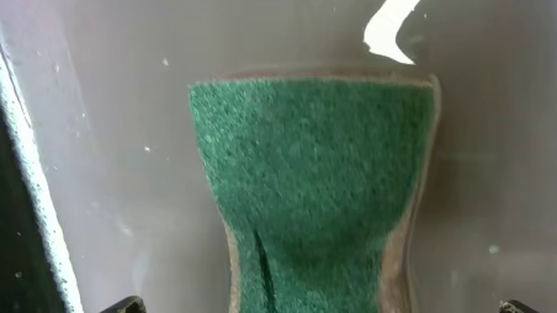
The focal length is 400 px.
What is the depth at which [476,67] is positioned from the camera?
10.0 centimetres

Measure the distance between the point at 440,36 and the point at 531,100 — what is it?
29 millimetres

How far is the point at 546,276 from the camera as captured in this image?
10.4cm

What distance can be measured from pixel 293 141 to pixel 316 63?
32 millimetres

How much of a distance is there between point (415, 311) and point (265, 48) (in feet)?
0.289

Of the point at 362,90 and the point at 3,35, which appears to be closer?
the point at 362,90

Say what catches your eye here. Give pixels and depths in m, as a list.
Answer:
- green sponge (313,200): 0.087 m

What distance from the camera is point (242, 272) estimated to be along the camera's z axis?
98mm

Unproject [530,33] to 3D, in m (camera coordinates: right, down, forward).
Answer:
(0.063, -0.031, 0.095)

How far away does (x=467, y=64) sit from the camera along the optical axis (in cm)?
10.0

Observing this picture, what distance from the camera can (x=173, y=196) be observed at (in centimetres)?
12.5

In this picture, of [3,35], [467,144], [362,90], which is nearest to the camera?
[362,90]

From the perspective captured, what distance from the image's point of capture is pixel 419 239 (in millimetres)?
111

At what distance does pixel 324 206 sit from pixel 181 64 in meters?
0.061

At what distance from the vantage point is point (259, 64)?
0.367 ft

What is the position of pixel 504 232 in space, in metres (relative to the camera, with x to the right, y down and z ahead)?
(0.063, 0.021, 0.105)

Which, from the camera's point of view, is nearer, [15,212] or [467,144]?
[467,144]

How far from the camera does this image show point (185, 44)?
11.6 cm
